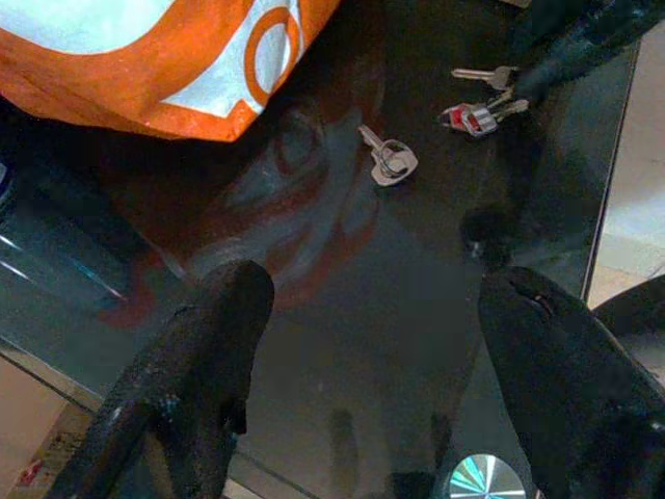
<question>The single key — depth? Report lengths in millimeters. Roughly is fine. If something is missing from the image, reply unknown.</question>
<answer>249</answer>
<question>If I'm looking through this camera, how far away is the spot at pixel (95,428)? Report lengths in millimeters. Roughly is fine.</question>
<answer>57</answer>
